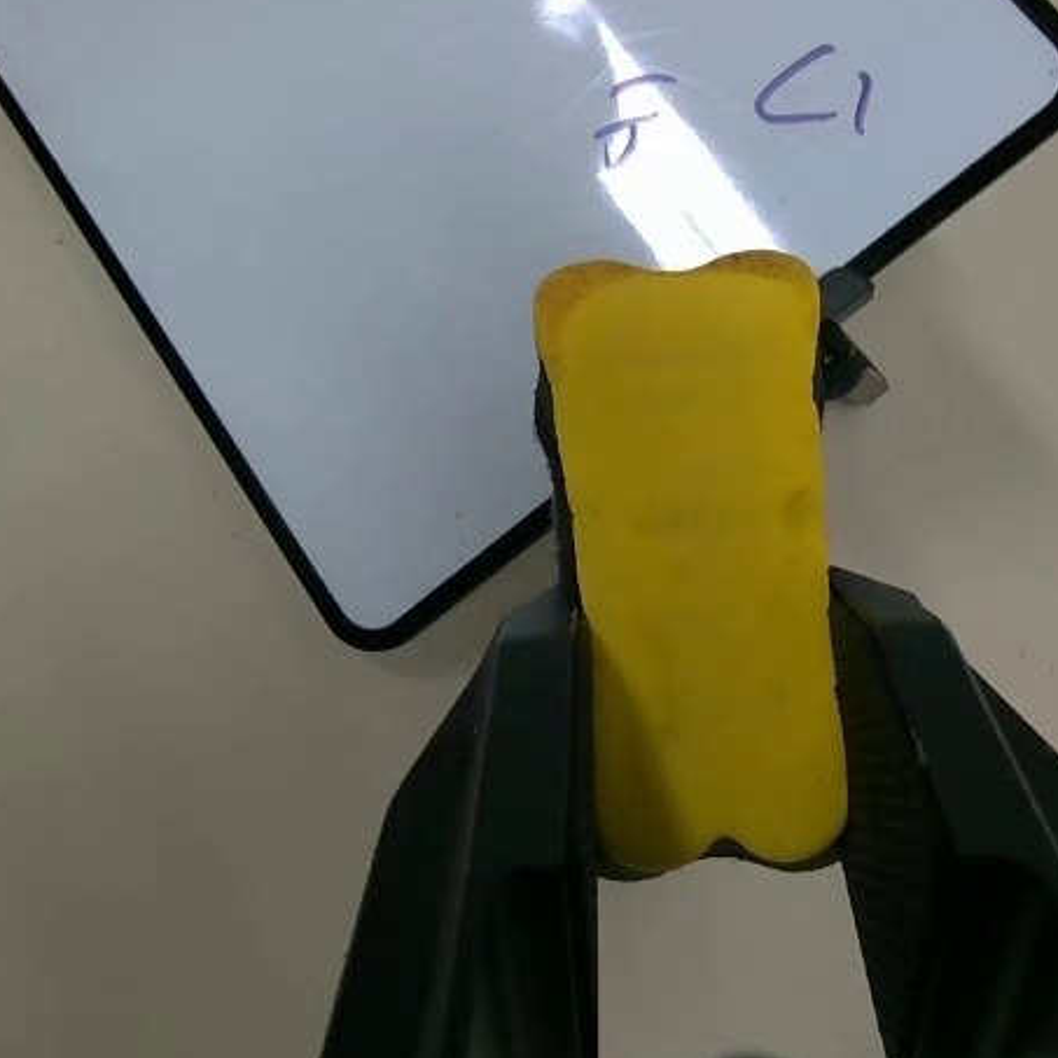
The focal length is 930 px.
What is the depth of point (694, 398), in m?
0.09
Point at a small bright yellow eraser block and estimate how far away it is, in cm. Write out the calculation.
Location: (687, 428)
Endpoints: (675, 273), (707, 847)
Apparent size = sqrt((707 - 675)^2 + (847 - 273)^2) = 575 px
True size ≈ 5.5 cm
Distance = focal length * true size / apparent size = 930 * 5.5 / 575 = 8.9 cm
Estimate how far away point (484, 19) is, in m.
0.21
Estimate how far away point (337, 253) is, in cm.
21.6
